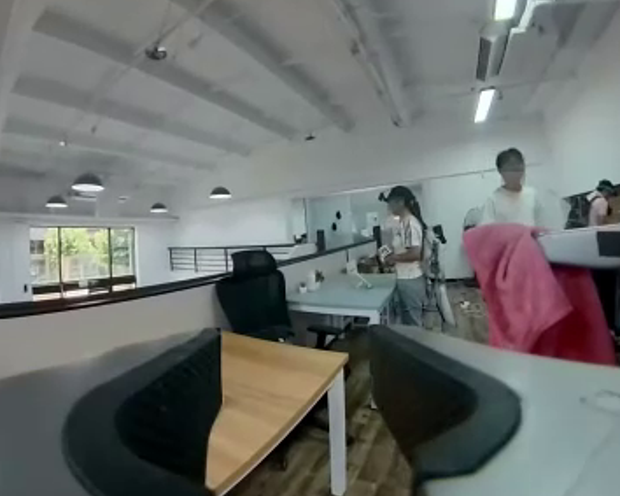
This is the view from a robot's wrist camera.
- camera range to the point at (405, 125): 506 cm
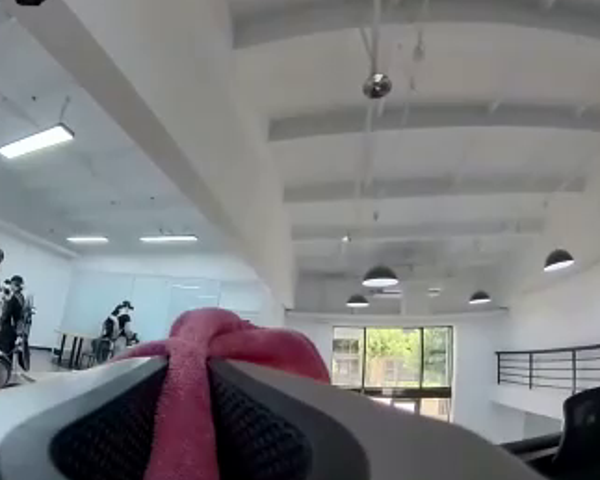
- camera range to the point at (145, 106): 98 cm
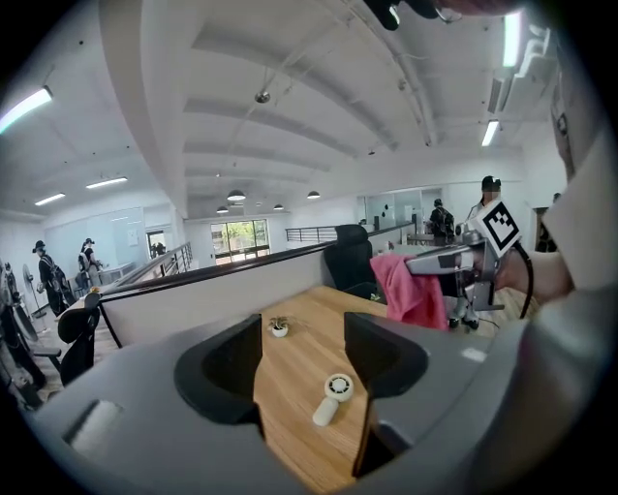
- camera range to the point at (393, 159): 415 cm
